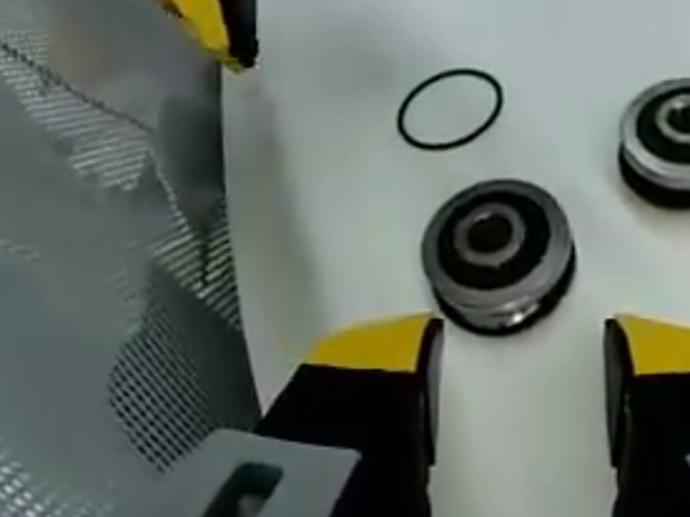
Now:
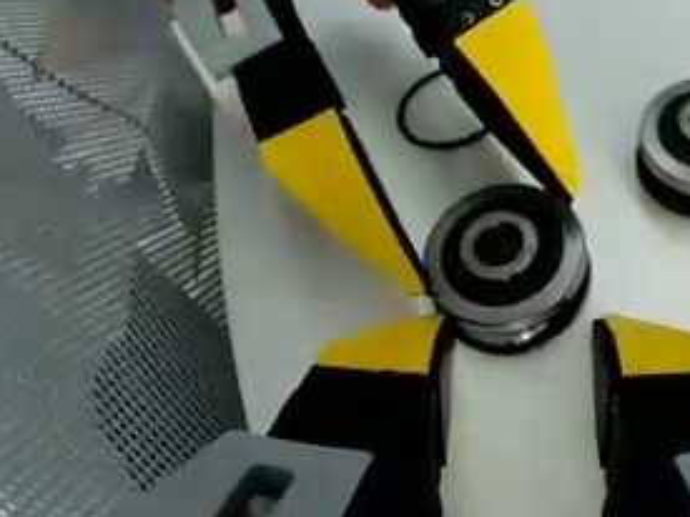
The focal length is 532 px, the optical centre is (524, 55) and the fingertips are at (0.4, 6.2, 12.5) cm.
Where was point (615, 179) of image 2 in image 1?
[597, 172]
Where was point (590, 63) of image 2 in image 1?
[575, 66]
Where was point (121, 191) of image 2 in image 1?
[130, 198]
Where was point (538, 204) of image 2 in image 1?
[526, 197]
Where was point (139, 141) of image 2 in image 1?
[146, 148]
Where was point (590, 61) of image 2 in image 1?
[575, 64]
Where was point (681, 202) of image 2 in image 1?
[658, 194]
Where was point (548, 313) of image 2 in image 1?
[536, 295]
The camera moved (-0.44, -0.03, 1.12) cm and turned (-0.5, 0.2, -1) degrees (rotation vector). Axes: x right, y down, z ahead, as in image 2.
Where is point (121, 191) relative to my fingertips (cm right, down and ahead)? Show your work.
Match in image 1: (130, 198)
Lens distortion: too large to triangulate
Depth by eye ≈ 16.7 cm
Right of the camera ≈ -16.6 cm
Down from the camera ≈ 5.6 cm
From the fingertips = (right, down, depth) − fingertips = (-16.6, 5.6, 16.7) − (0.4, 6.2, 12.5) = (-17.0, -0.6, 4.2) cm
Between the fingers? no
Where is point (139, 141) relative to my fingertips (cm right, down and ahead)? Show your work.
Match in image 1: (146, 148)
Lens distortion: too large to triangulate
Depth by eye ≈ 19.3 cm
Right of the camera ≈ -17.5 cm
Down from the camera ≈ 3.9 cm
From the fingertips = (right, down, depth) − fingertips = (-17.5, 3.9, 19.3) − (0.4, 6.2, 12.5) = (-17.9, -2.3, 6.8) cm
Between the fingers? no
